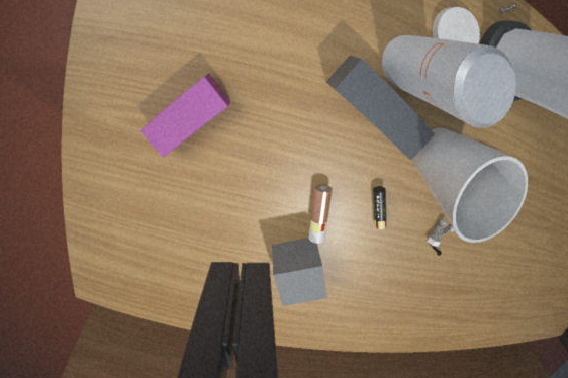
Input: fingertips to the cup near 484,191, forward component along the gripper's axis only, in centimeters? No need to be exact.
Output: Approx. 17 cm.
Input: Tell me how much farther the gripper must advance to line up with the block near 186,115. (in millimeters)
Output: 195 mm more.
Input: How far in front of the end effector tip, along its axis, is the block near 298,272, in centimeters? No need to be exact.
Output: 18 cm or so.
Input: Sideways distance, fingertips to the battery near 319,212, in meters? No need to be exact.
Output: I'd say 0.06 m to the right.
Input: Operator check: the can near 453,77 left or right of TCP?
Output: The can near 453,77? right.
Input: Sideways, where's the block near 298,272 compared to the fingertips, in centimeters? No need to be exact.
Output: 4 cm to the right, approximately.
